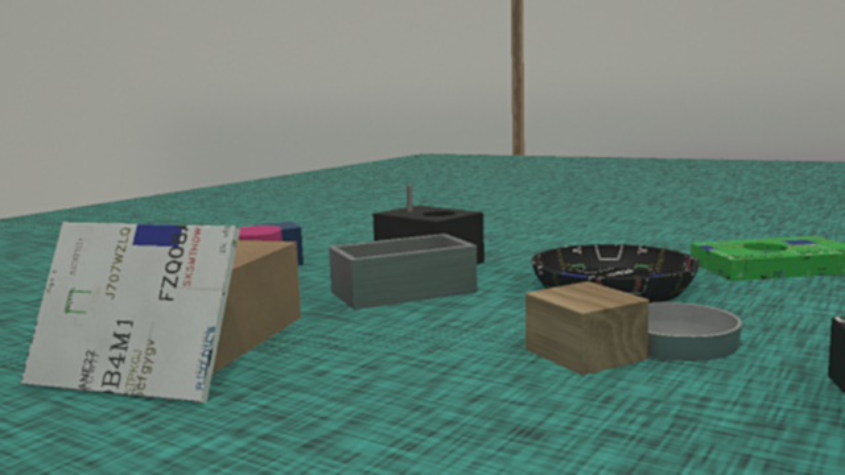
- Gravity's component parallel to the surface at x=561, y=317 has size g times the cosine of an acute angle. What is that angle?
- 0°
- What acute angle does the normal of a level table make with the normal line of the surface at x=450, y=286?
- 90°
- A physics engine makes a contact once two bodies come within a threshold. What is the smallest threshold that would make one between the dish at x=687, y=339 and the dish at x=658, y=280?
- 29 millimetres
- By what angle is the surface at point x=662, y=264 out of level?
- 61°
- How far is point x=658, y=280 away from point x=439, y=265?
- 128 millimetres
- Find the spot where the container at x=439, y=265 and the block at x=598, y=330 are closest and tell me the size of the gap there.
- 107 millimetres
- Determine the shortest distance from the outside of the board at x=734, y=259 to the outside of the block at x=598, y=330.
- 152 millimetres
